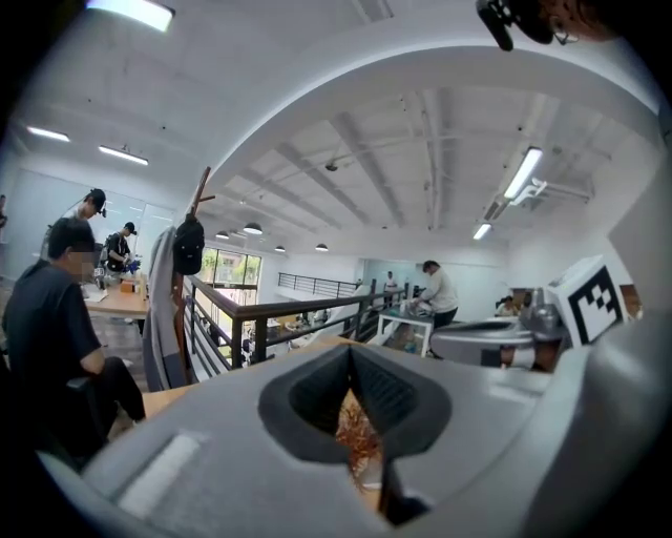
Quick check: how far is the surface at (232, 177) from the surface at (334, 215) (feet)? Just the number. Answer: 13.8
What's the spatial distance between the surface at (461, 165) and the surface at (211, 355) (feet)? Just the number. Answer: 13.7
In the actual world, the surface at (226, 164) is how far from the surface at (397, 197) (feet)? Just the number. Answer: 12.3
How far is the surface at (306, 261) from me, looking through this camera (feet)? Just the number. Answer: 19.8
